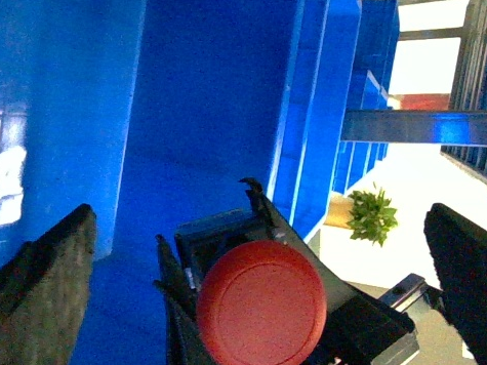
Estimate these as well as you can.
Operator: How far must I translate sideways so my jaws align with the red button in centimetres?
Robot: 0.6 cm right.
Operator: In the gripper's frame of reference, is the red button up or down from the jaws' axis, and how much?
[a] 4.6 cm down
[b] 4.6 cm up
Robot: a
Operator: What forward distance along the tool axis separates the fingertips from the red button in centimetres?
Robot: 0.9 cm.
